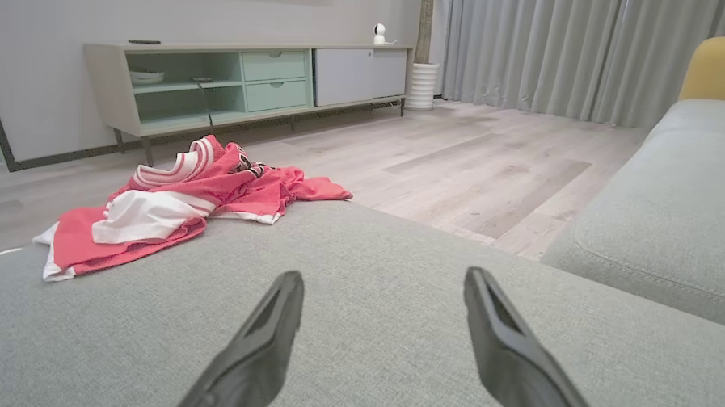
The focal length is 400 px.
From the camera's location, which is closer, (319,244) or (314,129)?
(319,244)

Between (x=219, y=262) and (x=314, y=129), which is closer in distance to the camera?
(x=219, y=262)

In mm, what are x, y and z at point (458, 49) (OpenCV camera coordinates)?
(928, -1472, 3975)

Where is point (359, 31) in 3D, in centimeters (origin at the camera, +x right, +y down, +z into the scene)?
(-2.1, -125.5, 308.6)

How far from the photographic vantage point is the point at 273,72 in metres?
2.245

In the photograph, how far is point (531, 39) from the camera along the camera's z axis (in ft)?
11.527

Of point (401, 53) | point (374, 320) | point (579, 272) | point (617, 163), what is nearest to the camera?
point (374, 320)

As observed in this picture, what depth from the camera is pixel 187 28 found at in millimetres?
2209

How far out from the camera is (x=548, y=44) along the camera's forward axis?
11.261ft

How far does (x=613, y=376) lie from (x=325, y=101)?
2451 millimetres

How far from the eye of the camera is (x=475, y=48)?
3863 millimetres

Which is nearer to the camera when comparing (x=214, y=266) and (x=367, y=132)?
(x=214, y=266)

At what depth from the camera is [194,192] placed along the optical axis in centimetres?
45.1

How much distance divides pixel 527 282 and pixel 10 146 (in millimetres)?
2261

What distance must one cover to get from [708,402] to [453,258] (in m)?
0.222

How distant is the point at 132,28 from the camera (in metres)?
2.031

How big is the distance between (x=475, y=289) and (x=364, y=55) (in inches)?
109.36

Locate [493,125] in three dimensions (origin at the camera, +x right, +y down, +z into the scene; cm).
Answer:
(98.1, -58.0, 302.6)

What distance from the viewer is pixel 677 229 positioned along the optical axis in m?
0.506

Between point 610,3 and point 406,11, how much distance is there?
155.3 centimetres

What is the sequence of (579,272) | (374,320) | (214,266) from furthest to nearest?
(579,272), (214,266), (374,320)

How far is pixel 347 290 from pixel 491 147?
225.3 cm

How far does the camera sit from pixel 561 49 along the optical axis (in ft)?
11.065
